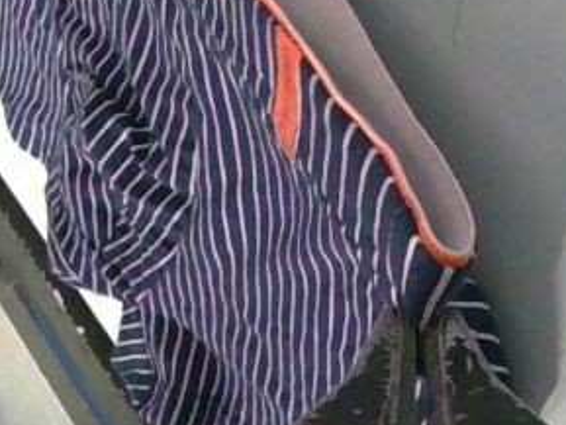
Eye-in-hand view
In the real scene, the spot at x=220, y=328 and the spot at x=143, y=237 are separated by 46 millimetres, point to point.
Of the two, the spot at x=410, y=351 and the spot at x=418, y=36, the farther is the spot at x=418, y=36.
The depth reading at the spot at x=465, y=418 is 90 millimetres.
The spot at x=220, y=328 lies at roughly 318 millimetres from the camera.
